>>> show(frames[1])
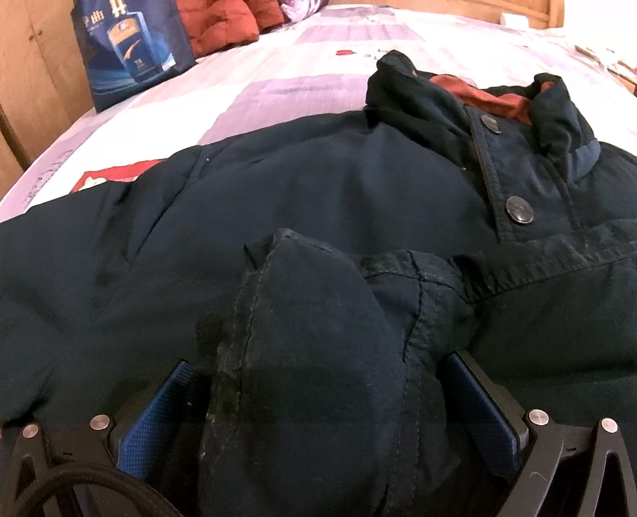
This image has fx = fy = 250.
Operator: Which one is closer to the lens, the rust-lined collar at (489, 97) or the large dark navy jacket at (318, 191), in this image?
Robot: the large dark navy jacket
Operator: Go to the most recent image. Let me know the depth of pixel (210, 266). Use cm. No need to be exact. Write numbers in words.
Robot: twelve centimetres
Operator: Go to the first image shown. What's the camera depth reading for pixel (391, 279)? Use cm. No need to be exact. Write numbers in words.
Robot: nine centimetres
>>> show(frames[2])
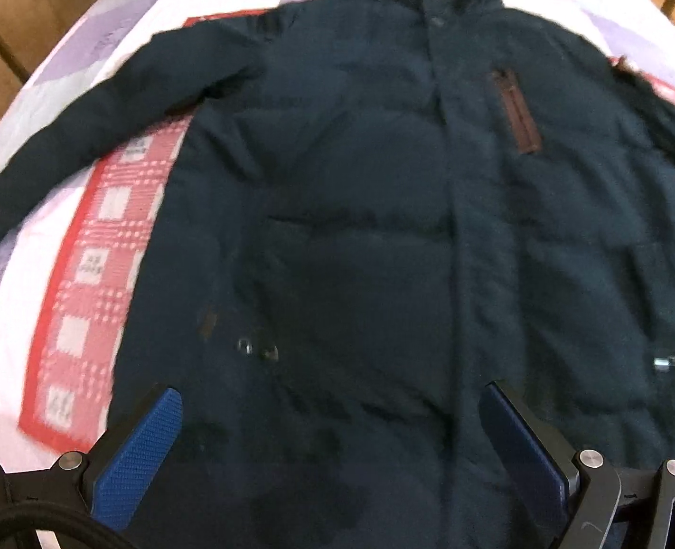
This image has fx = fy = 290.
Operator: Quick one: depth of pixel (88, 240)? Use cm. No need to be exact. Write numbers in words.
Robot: twenty-nine centimetres
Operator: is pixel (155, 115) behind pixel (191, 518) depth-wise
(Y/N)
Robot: Y
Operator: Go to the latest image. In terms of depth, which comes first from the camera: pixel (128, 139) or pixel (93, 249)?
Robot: pixel (93, 249)
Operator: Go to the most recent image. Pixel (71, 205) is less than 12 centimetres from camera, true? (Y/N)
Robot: N
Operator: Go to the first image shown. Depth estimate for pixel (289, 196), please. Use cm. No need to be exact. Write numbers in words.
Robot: fourteen centimetres
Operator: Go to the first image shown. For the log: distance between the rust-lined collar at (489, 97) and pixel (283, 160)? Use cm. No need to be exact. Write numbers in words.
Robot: twenty centimetres
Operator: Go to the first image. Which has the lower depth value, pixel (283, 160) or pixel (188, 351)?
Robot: pixel (188, 351)
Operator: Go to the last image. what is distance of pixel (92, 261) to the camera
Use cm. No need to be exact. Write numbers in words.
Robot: twenty-eight centimetres
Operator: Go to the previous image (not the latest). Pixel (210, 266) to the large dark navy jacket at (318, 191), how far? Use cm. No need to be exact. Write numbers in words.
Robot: seven centimetres
